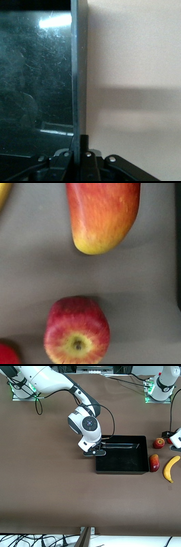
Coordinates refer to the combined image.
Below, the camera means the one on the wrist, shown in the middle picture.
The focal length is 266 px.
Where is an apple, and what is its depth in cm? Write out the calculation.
Position in the image: (77, 332)
Opposite edges: (44, 333), (109, 333)
Span in the image = 109 - 44 = 65 px
Actual span ~ 6.2 cm
Distance from the camera = focal length * actual span / span in the image = 266 * 6.2 / 65 = 25.4 cm
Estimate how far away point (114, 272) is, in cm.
28.5
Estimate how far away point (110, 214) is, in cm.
21.0
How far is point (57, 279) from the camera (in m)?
0.29
